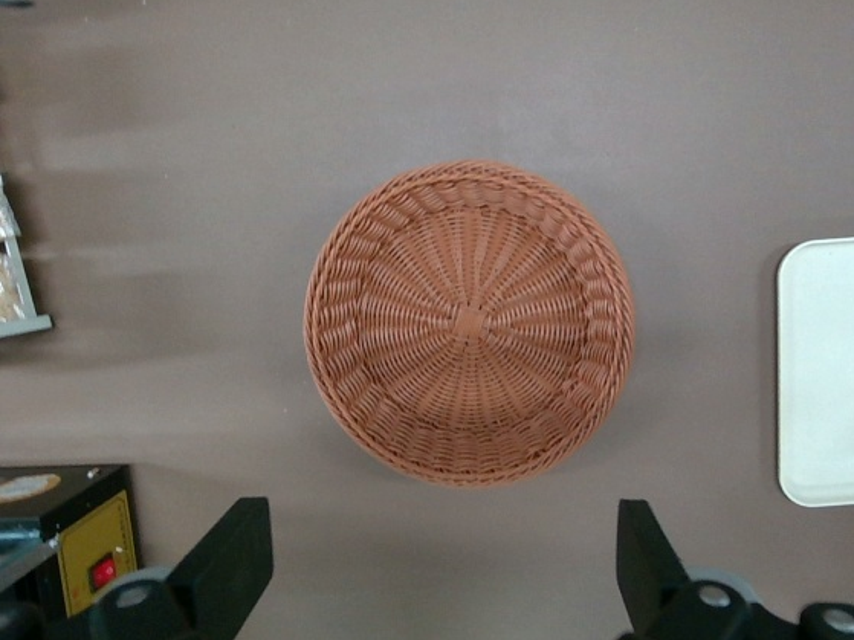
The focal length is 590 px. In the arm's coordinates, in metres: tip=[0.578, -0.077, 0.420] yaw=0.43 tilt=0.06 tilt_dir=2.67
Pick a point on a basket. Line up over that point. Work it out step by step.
Basket: at (469, 323)
Where the gripper would land: (494, 323)
Gap right in the picture ≈ -0.024 m
Gap up in the picture ≈ 0.000 m
Picture right, in the arm's axes = (cos(yaw), sin(yaw)) = (cos(0.43), sin(0.43)) = (0.909, 0.417)
Picture up, in the arm's axes = (-sin(yaw), cos(yaw)) = (-0.417, 0.909)
Move = gap right × picture right + gap up × picture up = -0.024 × (0.909, 0.417) + 0.000 × (-0.417, 0.909) = (-0.022, -0.010) m
New position = tip + move = (0.578, -0.077) + (-0.022, -0.010) = (0.556, -0.087) m
Length of the move = √((-0.022)² + (-0.010)²) = 0.024 m
Lined up already (within 0.02 m)? 0.024 ≥ 0.02, so no
